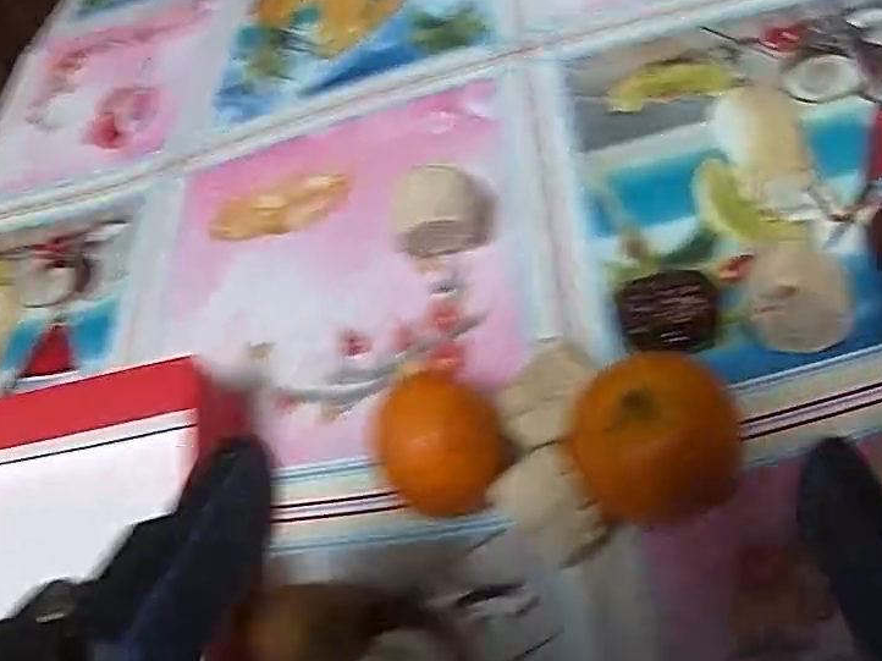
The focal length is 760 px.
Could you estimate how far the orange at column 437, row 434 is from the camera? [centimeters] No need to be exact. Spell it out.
Fifteen centimetres
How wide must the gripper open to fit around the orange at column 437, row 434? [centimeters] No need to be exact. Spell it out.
Three centimetres
